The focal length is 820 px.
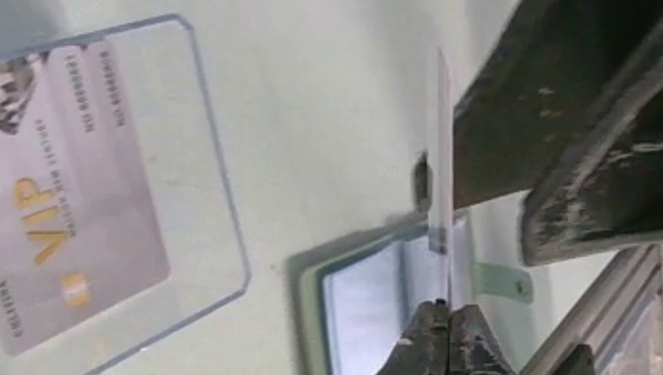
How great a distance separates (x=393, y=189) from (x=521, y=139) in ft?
0.788

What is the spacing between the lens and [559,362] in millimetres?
634

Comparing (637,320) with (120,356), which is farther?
(637,320)

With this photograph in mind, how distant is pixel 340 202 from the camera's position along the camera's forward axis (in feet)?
1.389

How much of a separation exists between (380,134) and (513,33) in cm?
22.9

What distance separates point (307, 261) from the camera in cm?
40.6

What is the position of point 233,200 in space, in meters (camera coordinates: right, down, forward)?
(-0.041, 0.006, 0.367)

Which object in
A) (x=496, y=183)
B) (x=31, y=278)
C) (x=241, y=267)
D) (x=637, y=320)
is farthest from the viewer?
(x=637, y=320)

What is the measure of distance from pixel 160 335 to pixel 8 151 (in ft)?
0.356

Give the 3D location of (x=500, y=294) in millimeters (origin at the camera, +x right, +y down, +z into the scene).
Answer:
(117, 74, 555)

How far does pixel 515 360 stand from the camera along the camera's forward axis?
582mm

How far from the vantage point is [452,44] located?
0.503 metres

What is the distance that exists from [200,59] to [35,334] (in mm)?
135

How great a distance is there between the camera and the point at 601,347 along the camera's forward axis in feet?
2.291

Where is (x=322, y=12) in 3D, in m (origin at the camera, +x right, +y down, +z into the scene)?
(-0.003, -0.086, 0.410)

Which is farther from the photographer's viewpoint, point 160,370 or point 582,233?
point 160,370

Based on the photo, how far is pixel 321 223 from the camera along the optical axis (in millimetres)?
412

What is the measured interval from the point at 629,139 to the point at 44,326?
18.8 cm

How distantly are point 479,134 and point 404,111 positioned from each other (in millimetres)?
252

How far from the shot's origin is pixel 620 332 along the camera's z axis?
2.409 ft

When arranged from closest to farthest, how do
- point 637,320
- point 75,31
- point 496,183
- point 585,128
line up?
point 585,128 → point 496,183 → point 75,31 → point 637,320

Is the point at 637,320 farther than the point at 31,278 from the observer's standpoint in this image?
Yes

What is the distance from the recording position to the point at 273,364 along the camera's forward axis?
1.274 feet
